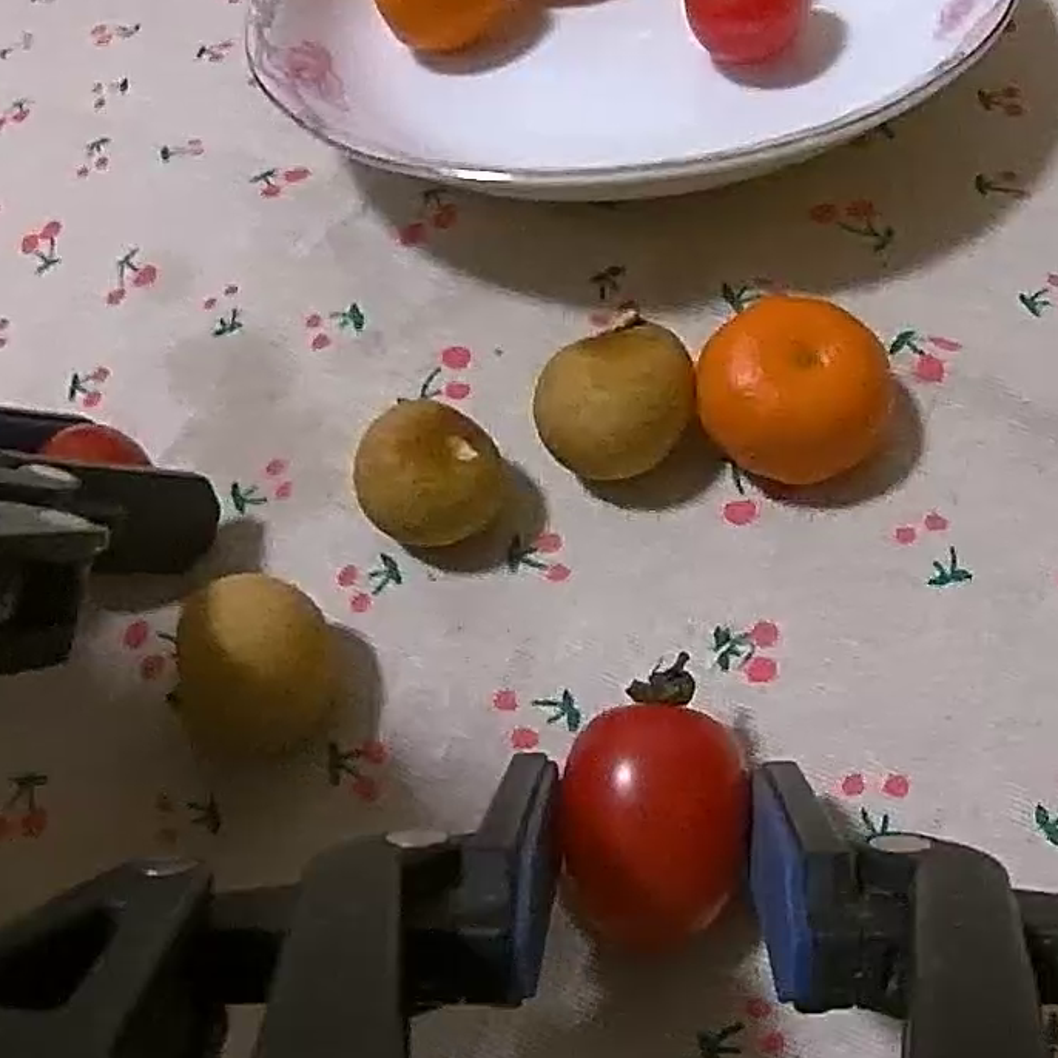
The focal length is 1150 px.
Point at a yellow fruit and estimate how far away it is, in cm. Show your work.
Location: (255, 656)
Edges: (256, 574), (256, 754)
Apparent size = 754 − 574 = 180 px
Real size ≈ 3.0 cm
Depth = focal length × real size / apparent size = 1150 × 3.0 / 180 = 19.2 cm
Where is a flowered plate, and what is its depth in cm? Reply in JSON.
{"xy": [589, 99], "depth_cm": 26.0}
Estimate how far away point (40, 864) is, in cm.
18.4
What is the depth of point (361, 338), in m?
0.24
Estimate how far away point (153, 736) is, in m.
0.20
